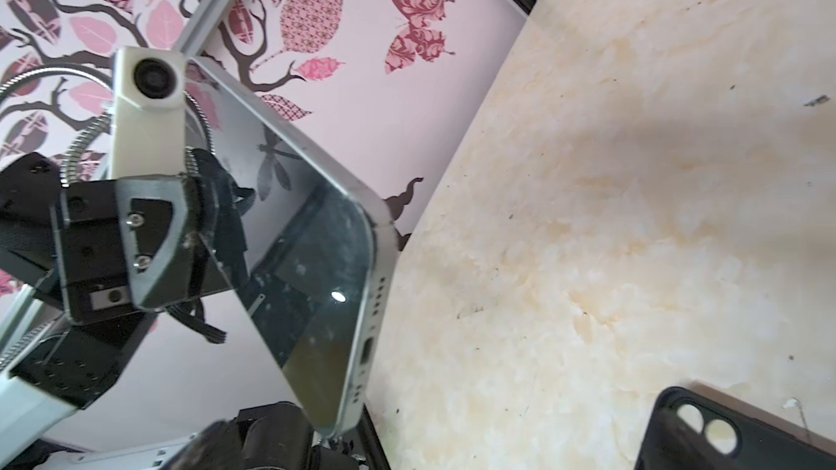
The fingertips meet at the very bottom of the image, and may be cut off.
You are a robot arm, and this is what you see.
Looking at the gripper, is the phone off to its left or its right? That's left.
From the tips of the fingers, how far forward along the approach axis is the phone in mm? 33 mm in the pointing direction.
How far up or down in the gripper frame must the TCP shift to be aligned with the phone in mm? 24 mm up in the tool frame.
